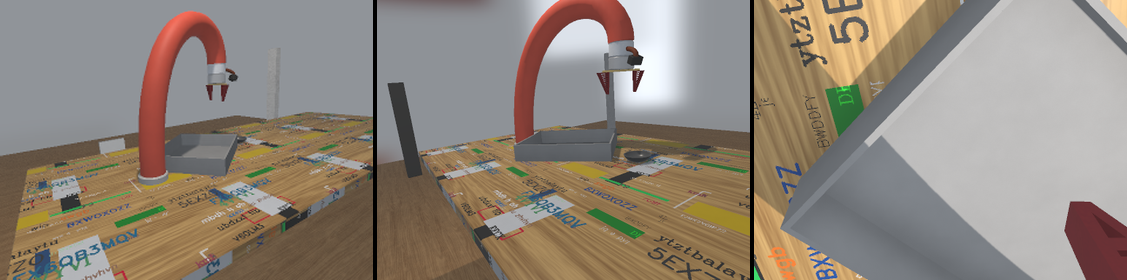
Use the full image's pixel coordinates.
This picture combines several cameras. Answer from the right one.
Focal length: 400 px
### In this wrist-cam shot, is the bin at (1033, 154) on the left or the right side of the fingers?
right

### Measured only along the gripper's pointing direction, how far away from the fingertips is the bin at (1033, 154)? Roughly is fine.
20 cm

